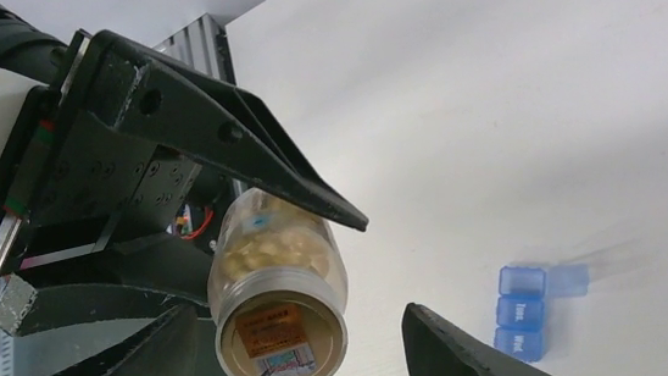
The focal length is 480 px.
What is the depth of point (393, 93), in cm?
57.3
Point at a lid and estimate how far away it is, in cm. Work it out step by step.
Location: (280, 342)
Edges: (217, 332), (346, 332)
Apparent size = 346 - 217 = 129 px
Actual size: about 3.9 cm
Distance from the camera = focal length * actual size / apparent size = 480 * 3.9 / 129 = 14.5 cm
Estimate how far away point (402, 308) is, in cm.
50.2
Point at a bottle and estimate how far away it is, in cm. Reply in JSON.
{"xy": [278, 280], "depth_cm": 14.2}
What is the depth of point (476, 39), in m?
0.541
